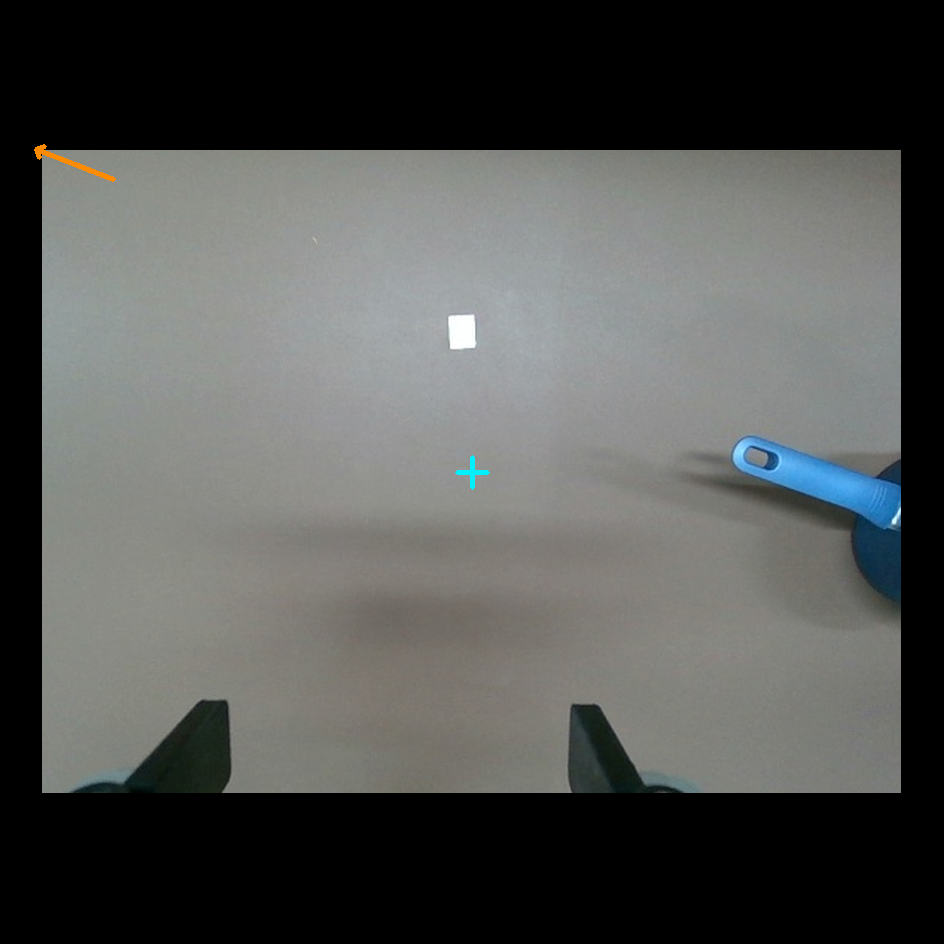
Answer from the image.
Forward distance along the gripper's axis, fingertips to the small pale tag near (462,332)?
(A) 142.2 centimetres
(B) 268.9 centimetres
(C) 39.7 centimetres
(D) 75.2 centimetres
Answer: (C) 39.7 centimetres
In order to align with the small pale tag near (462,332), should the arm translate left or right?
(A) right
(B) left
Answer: (A) right
